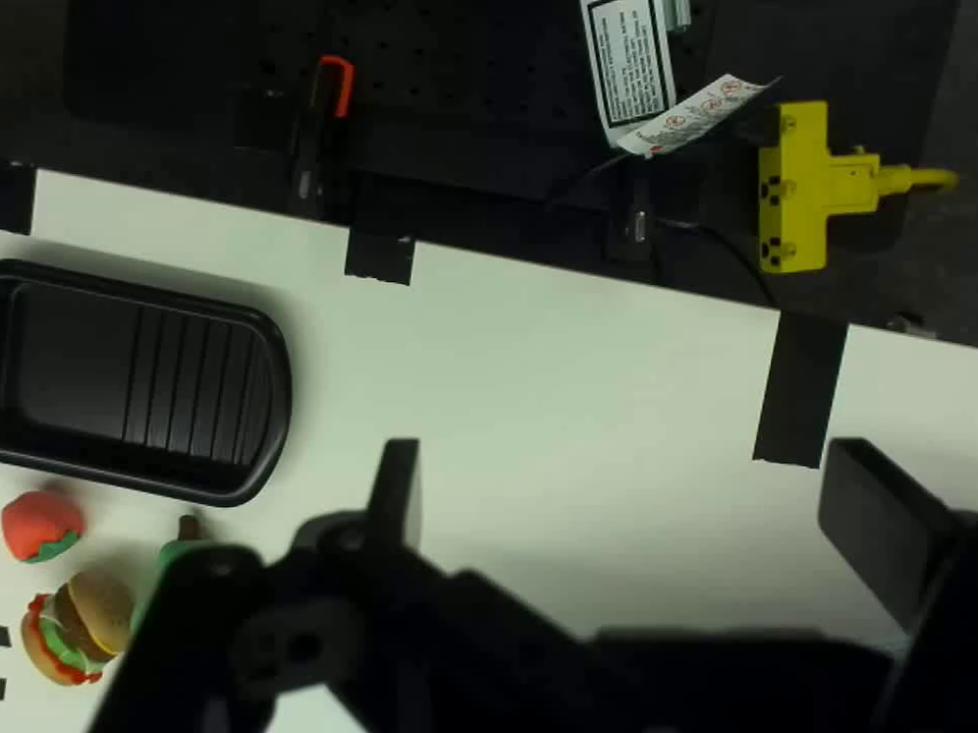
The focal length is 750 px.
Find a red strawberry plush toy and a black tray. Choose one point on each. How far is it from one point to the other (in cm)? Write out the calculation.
Red strawberry plush toy: at (42, 526), depth ≈ 55.4 cm
Black tray: at (123, 377), depth ≈ 57.7 cm
Offset in the image plane ≈ 12.1 cm
Depth offset = 57.7 - 55.4 = 2.3 cm
Total distance = √(offset in the image plane² + depth offset²) = √(12.1² + 2.3²) = 12.3 cm
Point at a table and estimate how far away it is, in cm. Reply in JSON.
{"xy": [625, 488], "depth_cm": 57.3}
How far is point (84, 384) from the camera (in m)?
0.579
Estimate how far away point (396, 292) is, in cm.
55.7
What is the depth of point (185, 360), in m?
0.572
